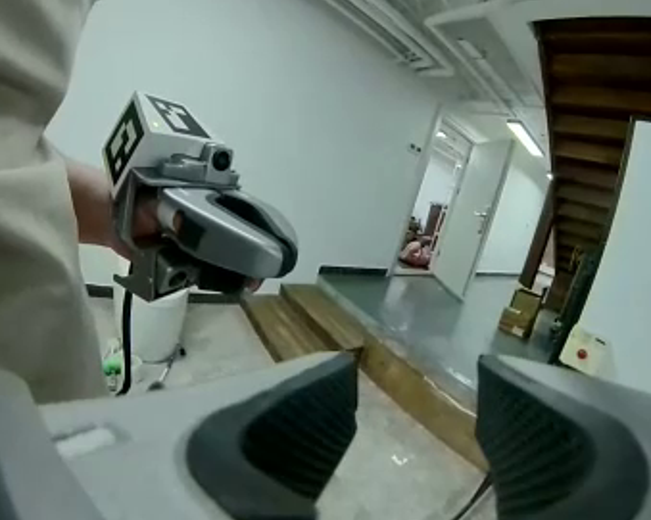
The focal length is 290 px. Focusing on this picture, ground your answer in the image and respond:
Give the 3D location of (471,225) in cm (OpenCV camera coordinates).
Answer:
(170.5, -38.3, 311.5)

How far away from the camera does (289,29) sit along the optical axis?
1827mm

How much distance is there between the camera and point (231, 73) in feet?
5.937

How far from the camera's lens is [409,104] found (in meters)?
2.578

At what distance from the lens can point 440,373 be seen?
62.73 inches

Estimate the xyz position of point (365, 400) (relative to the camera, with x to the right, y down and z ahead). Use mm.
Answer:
(206, 849, 1714)

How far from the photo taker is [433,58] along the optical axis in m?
2.096

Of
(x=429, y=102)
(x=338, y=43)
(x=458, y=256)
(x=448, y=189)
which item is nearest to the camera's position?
(x=338, y=43)

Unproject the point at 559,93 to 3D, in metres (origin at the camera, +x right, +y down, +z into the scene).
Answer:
(1.774, -1.305, 1.528)

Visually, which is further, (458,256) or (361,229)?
(458,256)

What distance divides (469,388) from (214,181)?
1.708m

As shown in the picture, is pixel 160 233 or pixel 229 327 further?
pixel 229 327

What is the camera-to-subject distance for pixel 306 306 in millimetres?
2336

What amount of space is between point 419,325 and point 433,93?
2417mm

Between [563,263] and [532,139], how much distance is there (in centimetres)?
172.3

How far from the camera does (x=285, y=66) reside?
76.28 inches

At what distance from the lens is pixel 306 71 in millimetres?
2024

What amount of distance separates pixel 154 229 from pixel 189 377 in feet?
5.398

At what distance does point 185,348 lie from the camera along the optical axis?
5.920 ft

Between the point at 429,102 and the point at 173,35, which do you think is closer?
the point at 173,35

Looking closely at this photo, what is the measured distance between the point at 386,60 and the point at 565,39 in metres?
1.577

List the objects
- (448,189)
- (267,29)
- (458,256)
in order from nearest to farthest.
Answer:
(267,29) → (458,256) → (448,189)

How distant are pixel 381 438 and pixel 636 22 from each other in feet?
9.614
